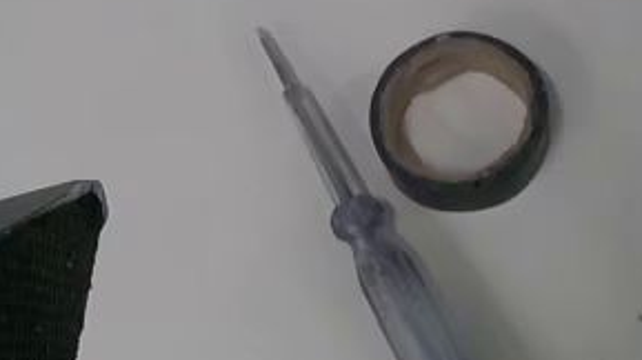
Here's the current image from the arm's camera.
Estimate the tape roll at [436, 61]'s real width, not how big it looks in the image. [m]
0.042m
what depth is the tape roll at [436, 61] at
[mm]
219mm
